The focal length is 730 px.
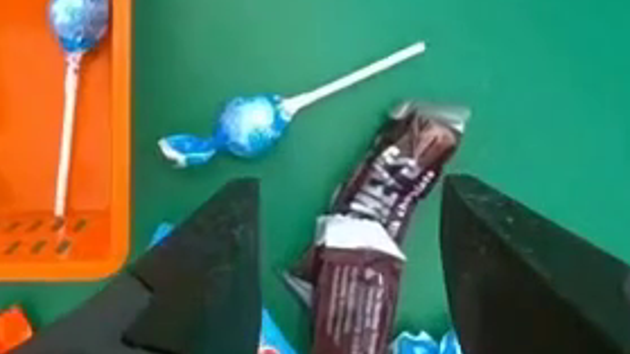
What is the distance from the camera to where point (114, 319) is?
0.219ft

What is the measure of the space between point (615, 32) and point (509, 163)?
63 millimetres

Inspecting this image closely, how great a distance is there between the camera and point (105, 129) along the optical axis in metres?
0.245

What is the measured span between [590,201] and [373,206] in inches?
3.27

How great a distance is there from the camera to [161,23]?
0.828ft

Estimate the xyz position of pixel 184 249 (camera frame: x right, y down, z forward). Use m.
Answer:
(-0.015, 0.008, 0.082)

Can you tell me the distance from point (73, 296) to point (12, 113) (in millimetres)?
65

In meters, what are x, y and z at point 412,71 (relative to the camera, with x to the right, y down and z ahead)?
(0.034, -0.038, 0.262)

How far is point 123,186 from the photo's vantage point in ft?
0.646

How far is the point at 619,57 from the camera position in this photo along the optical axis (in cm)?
27.1

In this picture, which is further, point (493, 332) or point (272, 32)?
point (272, 32)

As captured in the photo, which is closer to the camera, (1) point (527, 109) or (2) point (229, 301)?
(2) point (229, 301)

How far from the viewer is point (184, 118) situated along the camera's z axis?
0.254m

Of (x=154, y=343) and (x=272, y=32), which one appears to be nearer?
(x=154, y=343)

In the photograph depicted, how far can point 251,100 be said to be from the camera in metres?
0.242

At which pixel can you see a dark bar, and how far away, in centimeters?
(353,339), 24.1 centimeters

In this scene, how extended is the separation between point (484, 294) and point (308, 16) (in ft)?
0.598

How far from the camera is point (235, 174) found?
0.255m
